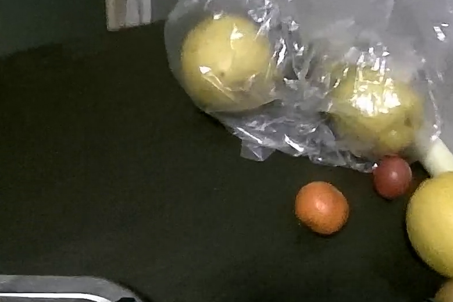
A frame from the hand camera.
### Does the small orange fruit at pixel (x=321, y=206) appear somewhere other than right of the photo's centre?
No

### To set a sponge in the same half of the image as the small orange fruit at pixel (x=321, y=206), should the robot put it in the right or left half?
Right

